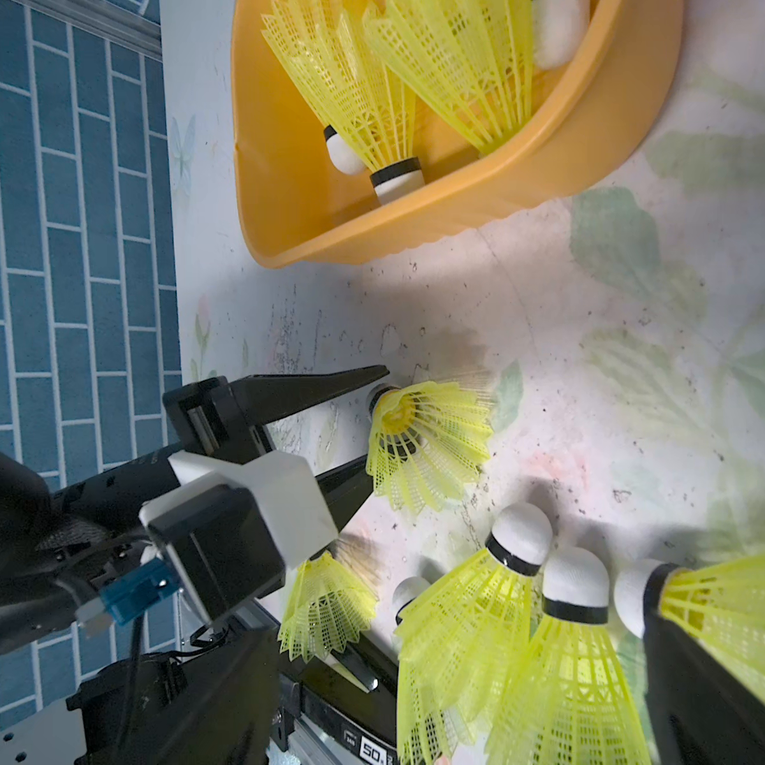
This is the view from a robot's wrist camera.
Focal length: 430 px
Prompt: Given the gripper's current pointing direction, how far ahead of the fingertips is the neon yellow-green plastic shuttlecock seen at 329,612?
1. 14.3 centimetres 2. 24.9 centimetres
Response: 1. 14.3 centimetres

Prompt: How far does the orange box seen at 312,213 sit from the gripper fingertips?
1. 13.5 centimetres 2. 27.2 centimetres 3. 55.0 centimetres 4. 111.2 centimetres
Response: 2. 27.2 centimetres

Prompt: Relative to my gripper, is the neon yellow-green plastic shuttlecock seen at 329,612 on the left or the right?
1. right 2. left
Response: 2. left

